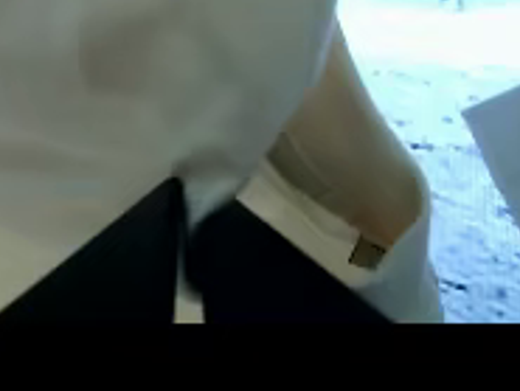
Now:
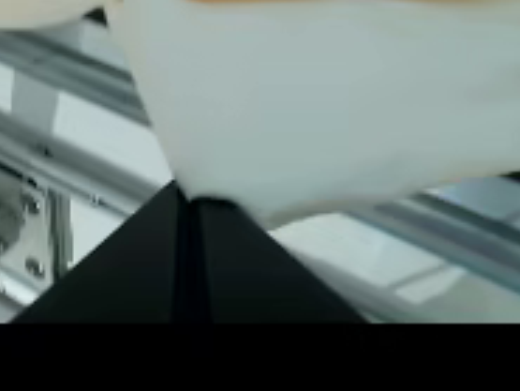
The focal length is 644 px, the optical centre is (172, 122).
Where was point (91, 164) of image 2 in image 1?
out of view
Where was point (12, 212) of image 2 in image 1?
out of view
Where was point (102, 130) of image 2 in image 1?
out of view
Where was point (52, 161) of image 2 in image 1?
out of view
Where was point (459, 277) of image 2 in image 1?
out of view
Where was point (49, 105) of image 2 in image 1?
out of view
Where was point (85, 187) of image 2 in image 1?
out of view
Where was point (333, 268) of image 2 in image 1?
out of view
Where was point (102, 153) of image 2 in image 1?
out of view
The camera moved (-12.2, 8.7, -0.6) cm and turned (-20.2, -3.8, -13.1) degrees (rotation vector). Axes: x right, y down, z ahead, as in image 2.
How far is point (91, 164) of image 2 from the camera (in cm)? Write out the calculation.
Same point in image 1: out of view, so can't triangulate
Depth by eye ≈ 44.3 cm
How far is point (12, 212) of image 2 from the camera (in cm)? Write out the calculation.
Same point in image 1: out of view, so can't triangulate
Depth by eye ≈ 49.1 cm
